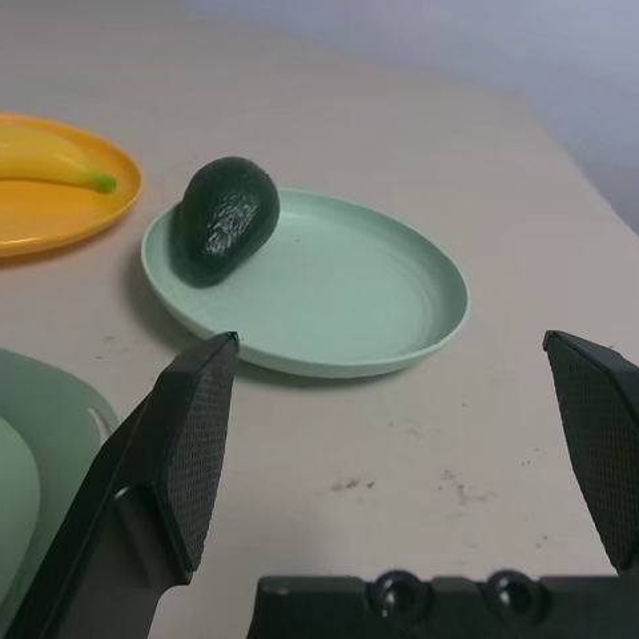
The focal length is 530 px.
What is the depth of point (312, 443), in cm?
23.1
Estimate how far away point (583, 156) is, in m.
1.041
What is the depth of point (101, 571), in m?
0.069
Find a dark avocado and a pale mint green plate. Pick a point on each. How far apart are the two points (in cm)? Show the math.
Dark avocado: pixel (226, 220), depth ≈ 27.9 cm
Pale mint green plate: pixel (342, 294), depth ≈ 31.7 cm
Offset across the image ≈ 7.2 cm
Depth offset = 31.7 − 27.9 = 3.8 cm
Total distance = √(offset across the image² + depth offset²) = √(7.2² + 3.8²) = 8.1 cm
